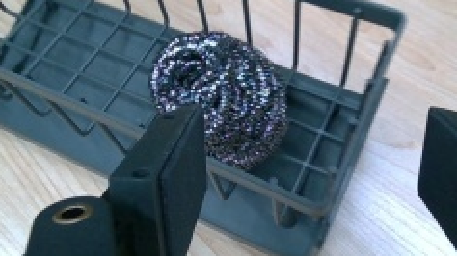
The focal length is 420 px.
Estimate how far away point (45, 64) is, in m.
0.251
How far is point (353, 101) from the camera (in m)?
0.222
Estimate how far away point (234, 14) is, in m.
0.307
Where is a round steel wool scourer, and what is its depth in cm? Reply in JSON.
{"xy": [213, 72], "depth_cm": 16.1}
